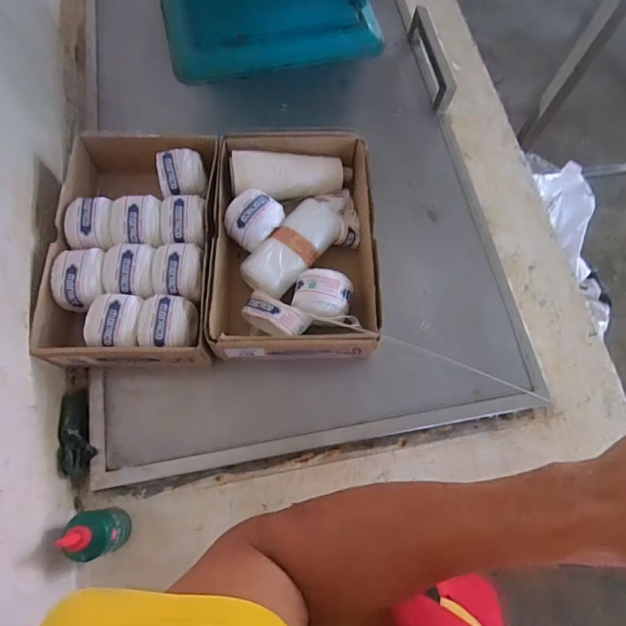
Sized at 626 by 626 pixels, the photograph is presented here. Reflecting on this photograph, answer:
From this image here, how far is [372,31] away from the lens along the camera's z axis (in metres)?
0.748

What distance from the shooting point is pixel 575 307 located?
614 mm

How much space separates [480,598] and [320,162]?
713mm

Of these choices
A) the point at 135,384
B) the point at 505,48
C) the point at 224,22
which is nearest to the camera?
the point at 135,384

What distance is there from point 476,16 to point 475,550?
2491mm

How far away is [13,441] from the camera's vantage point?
429 mm

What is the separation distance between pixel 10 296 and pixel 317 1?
2.089 ft

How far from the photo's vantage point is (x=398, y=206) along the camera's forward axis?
656 mm

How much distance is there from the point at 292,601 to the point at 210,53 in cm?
73.9

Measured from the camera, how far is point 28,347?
0.480 metres

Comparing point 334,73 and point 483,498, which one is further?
point 334,73

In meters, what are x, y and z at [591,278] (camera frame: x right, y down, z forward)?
(0.646, -0.080, 1.026)

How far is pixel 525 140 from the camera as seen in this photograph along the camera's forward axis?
118.9cm

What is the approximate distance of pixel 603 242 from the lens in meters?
1.552

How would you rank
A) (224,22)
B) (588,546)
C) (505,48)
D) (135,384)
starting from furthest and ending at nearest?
(505,48) → (224,22) → (135,384) → (588,546)

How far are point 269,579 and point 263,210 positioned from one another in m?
0.412

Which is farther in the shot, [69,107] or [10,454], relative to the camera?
[69,107]

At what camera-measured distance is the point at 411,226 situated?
2.104 feet

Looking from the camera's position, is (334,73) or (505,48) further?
(505,48)

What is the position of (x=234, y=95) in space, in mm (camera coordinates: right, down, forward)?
(-127, -351, 711)

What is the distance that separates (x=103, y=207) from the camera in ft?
1.819

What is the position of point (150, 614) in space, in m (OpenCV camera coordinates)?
(-0.081, 0.151, 0.221)

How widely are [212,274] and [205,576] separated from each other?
336 mm
